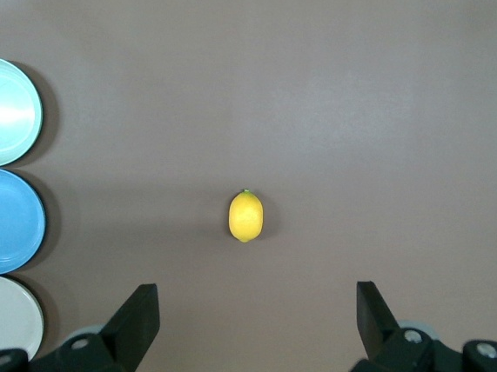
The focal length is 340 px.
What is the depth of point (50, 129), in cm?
62.9
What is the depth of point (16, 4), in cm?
61.4
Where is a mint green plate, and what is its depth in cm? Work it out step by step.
Pixel: (20, 102)
Edge pixels: (21, 70), (21, 156)
Size in the image = 156 - 70 = 86 px
Actual size ≈ 15.5 cm
Depth = focal length * actual size / size in the image = 340 * 15.5 / 86 = 61.3 cm
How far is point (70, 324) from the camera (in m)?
0.65
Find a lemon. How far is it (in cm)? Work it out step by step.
Pixel: (246, 209)
Edge pixels: (245, 189), (245, 242)
Size in the image = 242 - 189 = 53 px
Actual size ≈ 9.2 cm
Depth = focal length * actual size / size in the image = 340 * 9.2 / 53 = 59.0 cm
